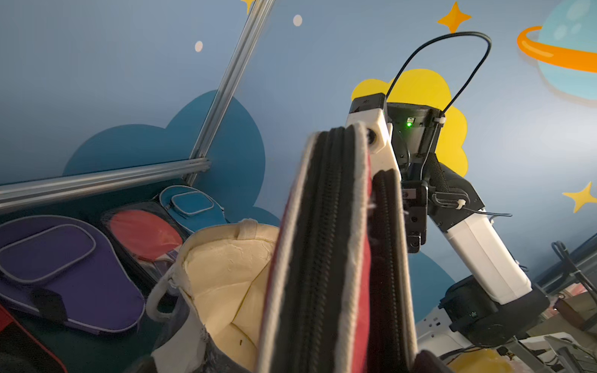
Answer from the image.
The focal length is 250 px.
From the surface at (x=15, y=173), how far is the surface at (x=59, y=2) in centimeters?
29.1
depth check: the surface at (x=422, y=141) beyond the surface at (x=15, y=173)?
No
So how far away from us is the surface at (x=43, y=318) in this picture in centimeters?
34.9
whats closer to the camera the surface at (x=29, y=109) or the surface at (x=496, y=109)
surface at (x=29, y=109)
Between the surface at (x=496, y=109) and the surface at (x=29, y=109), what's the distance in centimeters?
92.8
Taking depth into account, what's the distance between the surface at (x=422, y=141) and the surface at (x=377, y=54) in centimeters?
43.7
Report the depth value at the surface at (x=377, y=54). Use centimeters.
67.1
